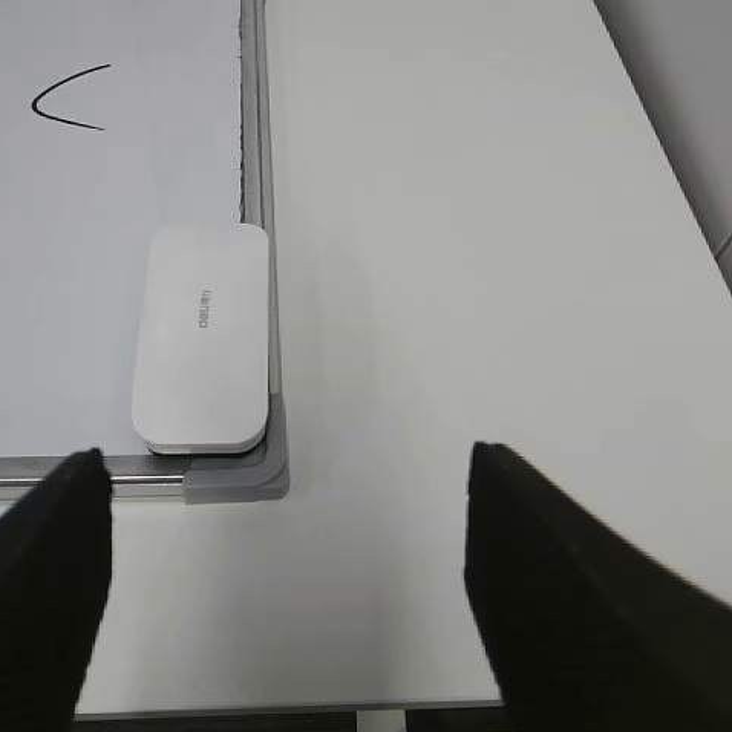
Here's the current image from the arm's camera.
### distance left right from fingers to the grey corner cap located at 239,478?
Left by 0.7 inches

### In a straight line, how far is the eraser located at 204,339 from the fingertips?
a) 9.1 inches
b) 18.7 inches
a

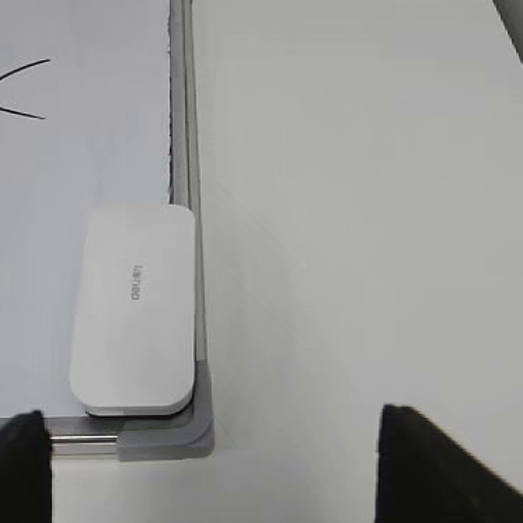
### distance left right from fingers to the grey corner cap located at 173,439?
Left by 0.6 inches

